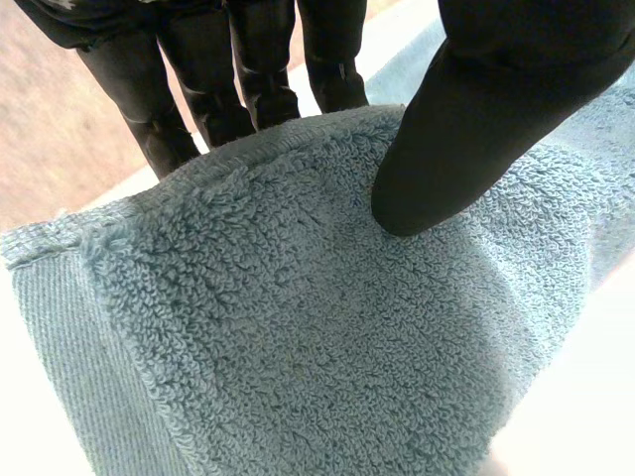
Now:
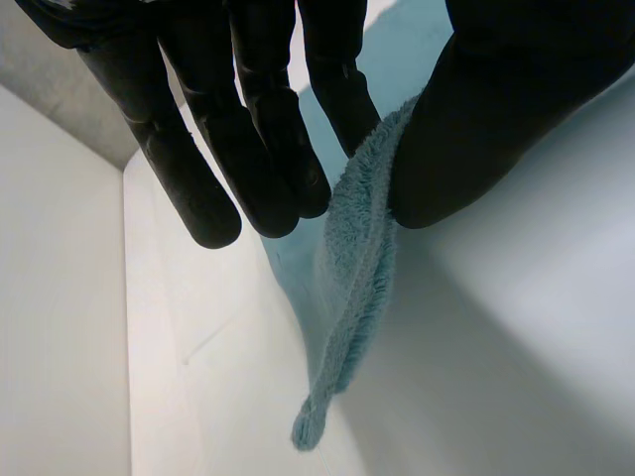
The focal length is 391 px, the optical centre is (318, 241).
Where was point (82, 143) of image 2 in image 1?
out of view
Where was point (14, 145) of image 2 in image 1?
out of view
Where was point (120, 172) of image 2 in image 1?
out of view
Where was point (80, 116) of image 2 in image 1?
out of view
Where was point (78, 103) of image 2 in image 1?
out of view
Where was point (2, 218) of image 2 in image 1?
out of view
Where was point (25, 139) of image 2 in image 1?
out of view
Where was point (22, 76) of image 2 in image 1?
out of view
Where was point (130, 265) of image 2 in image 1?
out of view
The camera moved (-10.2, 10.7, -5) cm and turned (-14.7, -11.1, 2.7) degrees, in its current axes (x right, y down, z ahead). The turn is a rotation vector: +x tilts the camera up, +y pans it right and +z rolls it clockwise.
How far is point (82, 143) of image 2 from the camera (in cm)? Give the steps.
In image 1: out of view, so can't triangulate
Estimated depth ≈ 67.2 cm
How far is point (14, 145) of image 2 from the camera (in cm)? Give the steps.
In image 1: out of view, so can't triangulate
Estimated depth ≈ 50.8 cm
